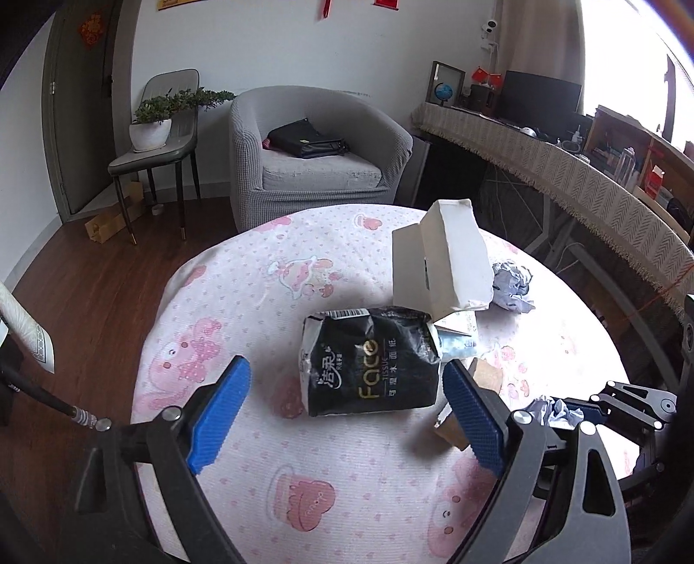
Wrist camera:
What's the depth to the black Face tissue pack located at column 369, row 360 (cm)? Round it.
about 13 cm
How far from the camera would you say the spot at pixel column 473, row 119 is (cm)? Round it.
about 95 cm
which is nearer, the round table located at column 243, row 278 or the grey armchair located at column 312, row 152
the round table
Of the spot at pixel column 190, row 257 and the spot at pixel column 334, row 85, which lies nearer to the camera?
the spot at pixel column 190, row 257
